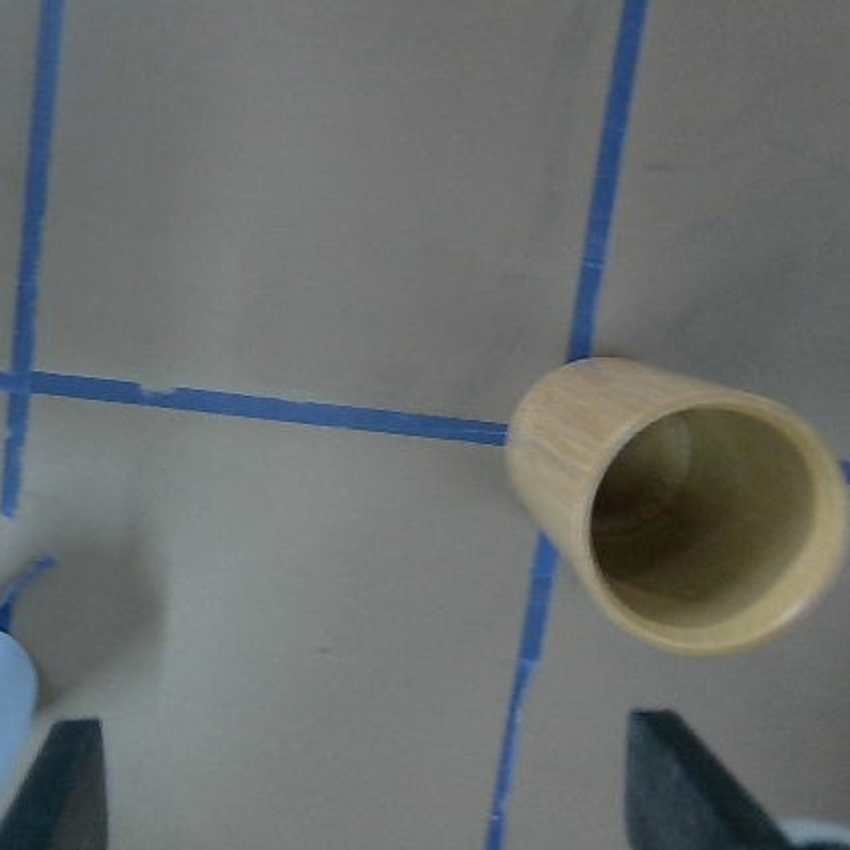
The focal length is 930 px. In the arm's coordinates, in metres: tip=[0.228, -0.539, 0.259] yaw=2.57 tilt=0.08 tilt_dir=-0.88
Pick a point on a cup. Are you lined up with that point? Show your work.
Cup: pixel (693, 499)
Spot straight below the gripper: (362, 492)
Gap right in the image ≈ 0.133 m
Gap up in the image ≈ 0.001 m
Image right, in the arm's axes = (cos(yaw), sin(yaw)) = (cos(2.57), sin(2.57)) = (-0.841, 0.541)
Image up, in the arm's axes = (-sin(yaw), cos(yaw)) = (-0.541, -0.841)
Move = gap right × image right + gap up × image up = 0.133 × (-0.841, 0.541) + 0.001 × (-0.541, -0.841) = (-0.112, 0.071) m
Goal = tip + move = (0.228, -0.539) + (-0.112, 0.071) = (0.116, -0.468) m
Length of the move = √((-0.112)² + 0.071²) = 0.133 m
Lined up (within 0.02 m)? 0.133 ≥ 0.02, so no
